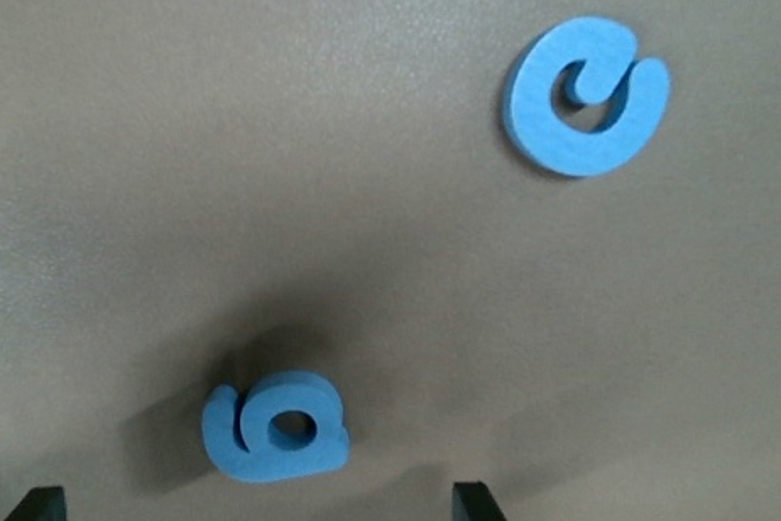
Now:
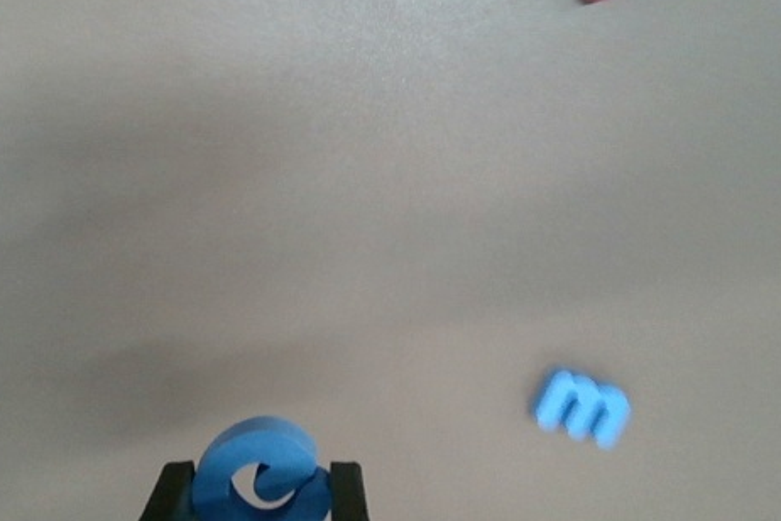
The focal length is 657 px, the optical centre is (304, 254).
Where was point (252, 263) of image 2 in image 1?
[453, 28]
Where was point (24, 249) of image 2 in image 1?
[107, 100]
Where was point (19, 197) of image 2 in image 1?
[82, 18]
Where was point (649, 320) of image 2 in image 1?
out of view
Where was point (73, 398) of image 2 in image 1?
[227, 321]
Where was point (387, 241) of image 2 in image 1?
out of view
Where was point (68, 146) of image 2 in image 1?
out of view
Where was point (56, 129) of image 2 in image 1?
out of view
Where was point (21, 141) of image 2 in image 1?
out of view
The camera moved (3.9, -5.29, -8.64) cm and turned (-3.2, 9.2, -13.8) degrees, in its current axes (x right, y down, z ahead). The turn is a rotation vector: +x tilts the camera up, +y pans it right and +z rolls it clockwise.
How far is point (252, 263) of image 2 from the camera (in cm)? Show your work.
In image 1: (453, 28)
Lens distortion: small
Corrected for the turn = (453, 28) rotated by (3.2, -9.2, 13.8) degrees = (401, 23)
Disparity in y = 23 − 263 = -240 px
Pixels from centre = 23 − 254 = -231 px
Depth = (focal length × move down − pixels from centre × move ahead) / disparity = (657 × (-5.29) − (-231) × (-8.64)) / (-240) = (-3475.53 − 1995.84) / (-240) = -5471.37 / (-240) = 22.8 cm
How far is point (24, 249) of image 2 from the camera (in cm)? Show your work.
In image 1: (107, 100)
Lens distortion: small
Corrected for the turn = (107, 100) rotated by (3.2, -9.2, 13.8) degrees = (33, -9)
Disparity in y = -9 − 249 = -258 px
Pixels from centre = -9 − 254 = -263 px
Depth = (focal length × move down − pixels from centre × move ahead) / disparity = (657 × (-5.29) − (-263) × (-8.64)) / (-258) = (-3475.53 − 2272.32) / (-258) = -5747.85 / (-258) = 22.3 cm
